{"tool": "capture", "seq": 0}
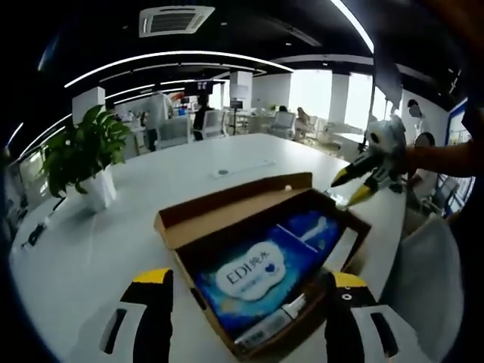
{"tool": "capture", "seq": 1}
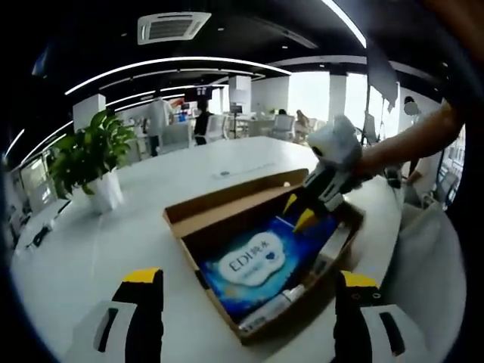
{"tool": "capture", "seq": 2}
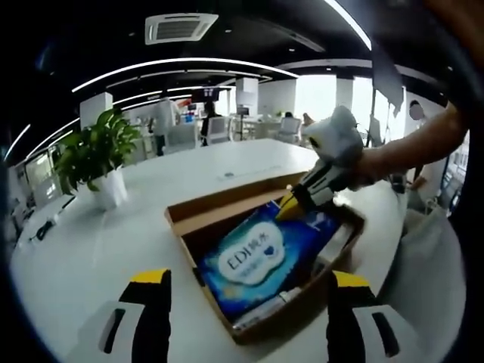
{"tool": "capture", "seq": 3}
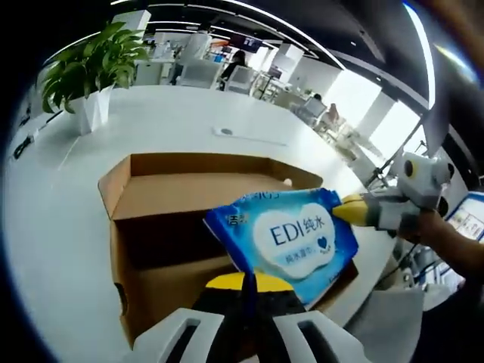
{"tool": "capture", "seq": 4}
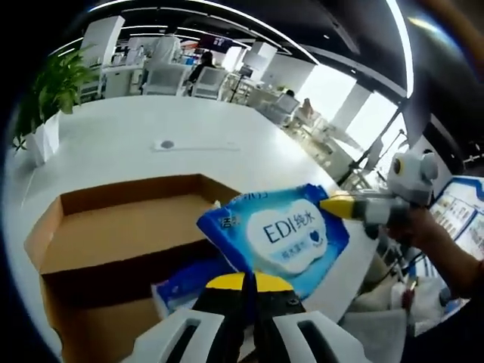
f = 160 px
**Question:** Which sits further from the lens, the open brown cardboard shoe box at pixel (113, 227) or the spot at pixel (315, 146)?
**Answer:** spot at pixel (315, 146)

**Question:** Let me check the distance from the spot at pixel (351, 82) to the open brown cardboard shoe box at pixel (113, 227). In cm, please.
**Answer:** 511

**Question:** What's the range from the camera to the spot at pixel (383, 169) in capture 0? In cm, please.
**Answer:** 22

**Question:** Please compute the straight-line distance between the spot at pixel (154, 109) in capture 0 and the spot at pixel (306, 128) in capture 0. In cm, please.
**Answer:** 350

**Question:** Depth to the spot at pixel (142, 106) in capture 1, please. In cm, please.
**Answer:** 428

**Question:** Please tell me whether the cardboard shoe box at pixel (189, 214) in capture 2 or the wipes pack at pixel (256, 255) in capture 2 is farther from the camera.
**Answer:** cardboard shoe box

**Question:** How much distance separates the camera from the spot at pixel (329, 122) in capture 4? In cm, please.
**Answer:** 367

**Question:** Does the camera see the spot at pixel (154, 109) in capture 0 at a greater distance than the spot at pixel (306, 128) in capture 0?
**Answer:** No

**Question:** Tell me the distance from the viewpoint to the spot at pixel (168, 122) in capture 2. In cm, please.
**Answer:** 210

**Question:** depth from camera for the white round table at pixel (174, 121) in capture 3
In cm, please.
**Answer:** 42

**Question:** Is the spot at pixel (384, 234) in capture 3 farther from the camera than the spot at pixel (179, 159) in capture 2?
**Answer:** No

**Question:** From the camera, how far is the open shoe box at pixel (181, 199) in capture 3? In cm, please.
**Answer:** 18

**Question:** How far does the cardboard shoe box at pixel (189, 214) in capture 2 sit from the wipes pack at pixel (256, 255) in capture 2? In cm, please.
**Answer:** 21

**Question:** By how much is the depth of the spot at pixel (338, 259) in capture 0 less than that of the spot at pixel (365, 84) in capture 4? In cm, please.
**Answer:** 236

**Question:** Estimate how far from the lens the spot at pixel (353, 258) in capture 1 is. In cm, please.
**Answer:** 26

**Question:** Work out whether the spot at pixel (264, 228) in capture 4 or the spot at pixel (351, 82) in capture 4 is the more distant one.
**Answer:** spot at pixel (351, 82) in capture 4

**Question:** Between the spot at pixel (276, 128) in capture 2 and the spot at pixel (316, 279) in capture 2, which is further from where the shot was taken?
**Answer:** spot at pixel (276, 128) in capture 2

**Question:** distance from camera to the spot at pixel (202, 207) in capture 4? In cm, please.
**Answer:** 25

